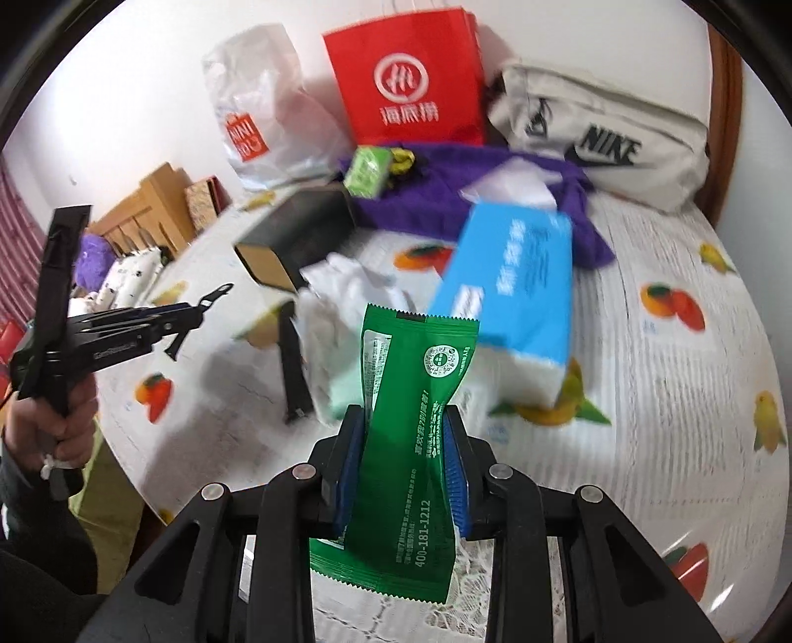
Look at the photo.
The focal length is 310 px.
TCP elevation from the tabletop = 2.6 inches
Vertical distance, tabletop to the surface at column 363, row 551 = 3.3 inches
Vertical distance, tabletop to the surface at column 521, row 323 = 2.2 inches
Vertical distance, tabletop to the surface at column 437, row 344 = 3.0 inches
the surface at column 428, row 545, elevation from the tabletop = 3.1 inches
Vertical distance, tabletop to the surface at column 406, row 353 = 3.2 inches
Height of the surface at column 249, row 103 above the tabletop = 7.6 inches
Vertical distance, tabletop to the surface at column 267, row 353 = 0.0 inches
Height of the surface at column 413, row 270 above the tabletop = 0.0 inches
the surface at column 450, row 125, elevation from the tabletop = 2.7 inches
